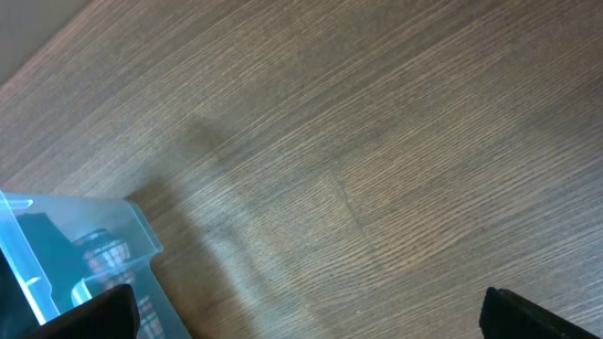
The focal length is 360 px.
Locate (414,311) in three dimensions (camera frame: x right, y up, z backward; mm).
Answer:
(90, -113, -278)

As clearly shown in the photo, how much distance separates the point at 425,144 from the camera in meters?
0.28

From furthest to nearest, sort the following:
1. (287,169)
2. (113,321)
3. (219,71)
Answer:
(219,71) → (287,169) → (113,321)

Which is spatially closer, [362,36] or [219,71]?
[362,36]

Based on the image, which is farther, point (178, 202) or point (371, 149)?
point (178, 202)

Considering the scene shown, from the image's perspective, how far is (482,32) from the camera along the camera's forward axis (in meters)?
0.27

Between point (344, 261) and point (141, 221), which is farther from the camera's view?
point (141, 221)

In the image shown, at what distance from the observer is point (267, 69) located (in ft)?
1.04

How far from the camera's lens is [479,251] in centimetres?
26.4

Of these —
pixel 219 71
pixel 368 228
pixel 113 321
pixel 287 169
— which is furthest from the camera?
pixel 219 71

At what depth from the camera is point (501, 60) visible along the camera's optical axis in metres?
0.26

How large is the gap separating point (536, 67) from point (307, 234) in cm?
21.8

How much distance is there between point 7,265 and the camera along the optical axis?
26.0 centimetres

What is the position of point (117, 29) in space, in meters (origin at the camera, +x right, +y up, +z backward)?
(-0.184, 0.141, -0.367)

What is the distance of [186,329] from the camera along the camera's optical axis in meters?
0.34

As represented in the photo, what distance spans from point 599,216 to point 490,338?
222 mm

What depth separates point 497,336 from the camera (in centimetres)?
8.6

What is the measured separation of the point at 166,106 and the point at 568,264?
0.36 m

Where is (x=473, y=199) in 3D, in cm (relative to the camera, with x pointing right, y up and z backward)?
(13.1, -2.3, -26.6)

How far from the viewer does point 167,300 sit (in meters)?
0.34

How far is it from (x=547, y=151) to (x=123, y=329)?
28.1cm

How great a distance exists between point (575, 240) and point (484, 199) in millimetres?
67

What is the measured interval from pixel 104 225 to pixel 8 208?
0.10 metres
